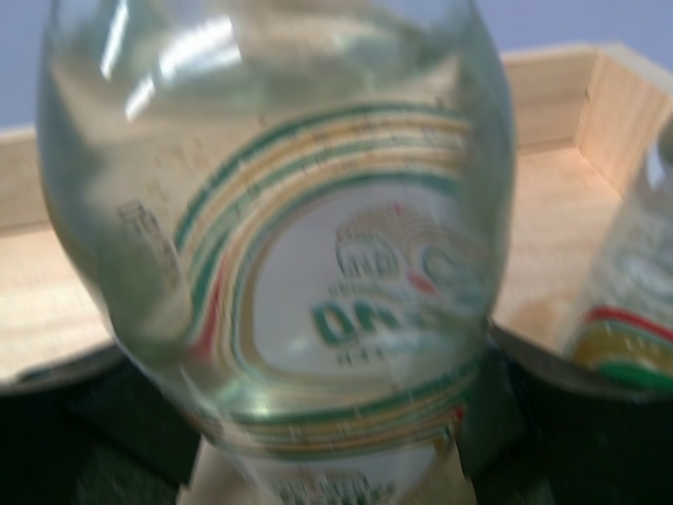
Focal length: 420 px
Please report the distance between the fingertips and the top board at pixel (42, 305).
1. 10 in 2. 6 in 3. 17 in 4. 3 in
2.

